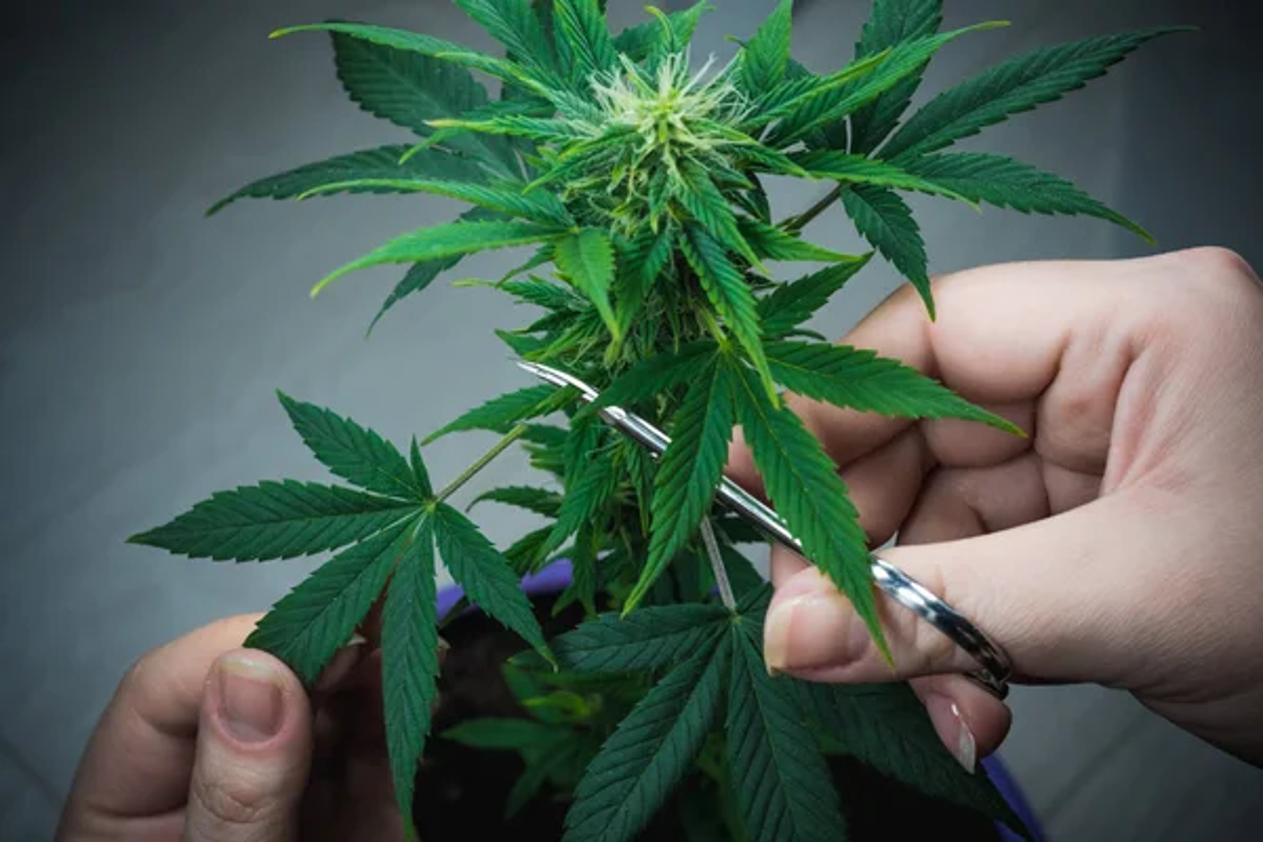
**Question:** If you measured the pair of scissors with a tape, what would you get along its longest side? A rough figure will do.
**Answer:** 9 centimeters.

